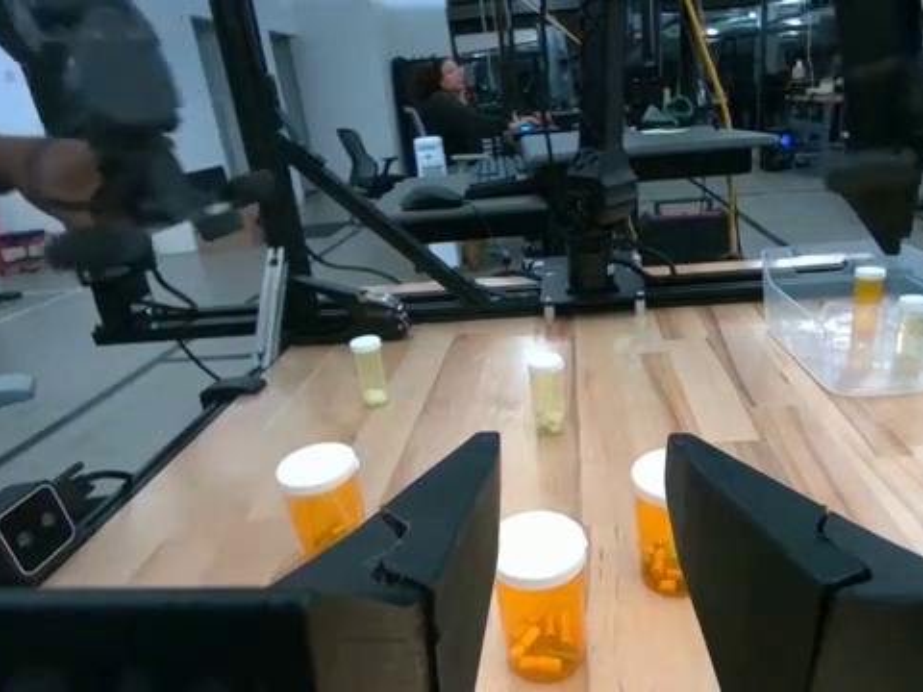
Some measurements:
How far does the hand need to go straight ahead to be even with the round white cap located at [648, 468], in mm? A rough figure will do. 177 millimeters
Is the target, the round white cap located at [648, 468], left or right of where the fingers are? right
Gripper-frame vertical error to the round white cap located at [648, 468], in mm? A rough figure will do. down 111 millimeters
